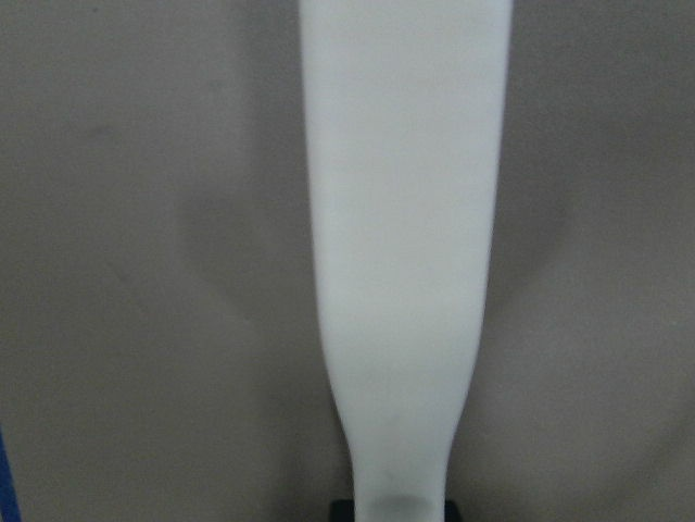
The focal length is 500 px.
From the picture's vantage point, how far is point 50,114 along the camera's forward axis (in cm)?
18.7

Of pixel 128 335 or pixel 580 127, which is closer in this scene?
pixel 580 127

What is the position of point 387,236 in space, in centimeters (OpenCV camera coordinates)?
(1.0, -0.6, 13.4)

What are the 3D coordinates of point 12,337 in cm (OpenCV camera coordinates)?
(-14.5, 3.4, 21.6)

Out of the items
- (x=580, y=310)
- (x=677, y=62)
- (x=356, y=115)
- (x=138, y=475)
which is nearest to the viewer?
(x=356, y=115)

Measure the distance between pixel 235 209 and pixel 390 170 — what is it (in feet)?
0.27

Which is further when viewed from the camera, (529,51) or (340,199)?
(529,51)

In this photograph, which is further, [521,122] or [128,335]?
[128,335]

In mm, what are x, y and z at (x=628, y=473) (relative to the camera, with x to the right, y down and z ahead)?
(118, 90, 211)

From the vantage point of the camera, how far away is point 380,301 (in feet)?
0.45

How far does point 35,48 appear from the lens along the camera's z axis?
18.1cm

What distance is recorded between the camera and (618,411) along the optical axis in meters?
0.20

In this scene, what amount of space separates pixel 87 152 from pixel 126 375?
0.09 m

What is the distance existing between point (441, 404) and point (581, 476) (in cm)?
11.3

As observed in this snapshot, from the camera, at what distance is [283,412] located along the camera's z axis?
21.6 centimetres

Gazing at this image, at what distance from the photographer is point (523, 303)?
0.19m

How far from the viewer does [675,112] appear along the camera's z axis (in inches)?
6.69

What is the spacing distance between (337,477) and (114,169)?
0.523 ft

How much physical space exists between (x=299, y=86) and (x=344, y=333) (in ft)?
0.30

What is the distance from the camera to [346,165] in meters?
0.13

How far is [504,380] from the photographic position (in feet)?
0.67

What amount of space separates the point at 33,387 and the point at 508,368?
0.676 ft

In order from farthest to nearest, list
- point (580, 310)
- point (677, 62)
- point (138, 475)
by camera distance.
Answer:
point (138, 475) > point (580, 310) > point (677, 62)
